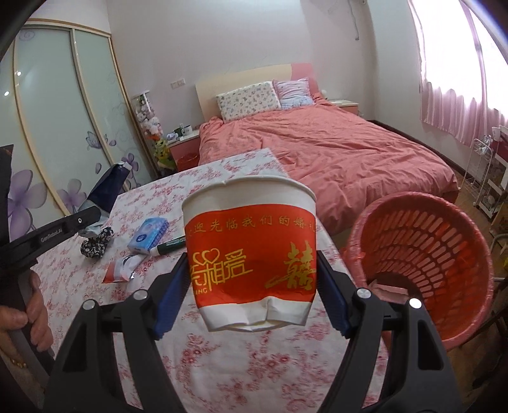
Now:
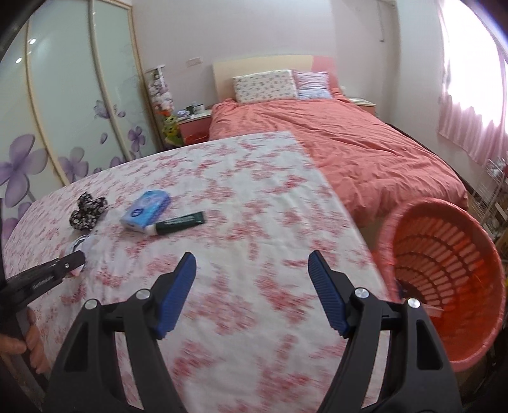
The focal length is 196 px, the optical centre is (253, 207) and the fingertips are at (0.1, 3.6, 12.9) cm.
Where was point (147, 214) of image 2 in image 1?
[150, 239]
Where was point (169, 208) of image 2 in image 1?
[167, 231]
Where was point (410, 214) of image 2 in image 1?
[381, 210]
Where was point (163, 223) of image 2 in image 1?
[164, 245]
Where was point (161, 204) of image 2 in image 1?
[160, 229]
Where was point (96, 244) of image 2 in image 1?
[108, 268]
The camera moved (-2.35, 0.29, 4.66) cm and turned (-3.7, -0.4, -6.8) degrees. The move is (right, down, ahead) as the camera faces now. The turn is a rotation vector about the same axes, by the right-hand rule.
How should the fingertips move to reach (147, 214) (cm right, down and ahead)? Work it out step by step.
In image 1: (150, 239)
Lens distortion: too large to triangulate
Depth by eye ≈ 24.6 cm
Right of the camera ≈ -14.8 cm
Down from the camera ≈ 1.0 cm
Offset = (right, down, depth) − fingertips = (-14.8, 1.0, 24.6) − (0.1, 3.6, 12.9) = (-14.9, -2.6, 11.7) cm
Between the fingers? no
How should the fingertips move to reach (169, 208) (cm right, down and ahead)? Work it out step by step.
In image 1: (167, 231)
Lens distortion: small
Without the rotation = (167, 231) rotated by (3.7, 0.4, 6.8) degrees = (168, 208)
Shift in x = 168 − 169 = -1 px, too small to triangulate
Depth by eye ≈ 27.7 cm
Right of the camera ≈ -12.7 cm
Down from the camera ≈ 0.1 cm
Offset = (right, down, depth) − fingertips = (-12.7, 0.1, 27.7) − (0.1, 3.6, 12.9) = (-12.8, -3.5, 14.8) cm
Between the fingers? no
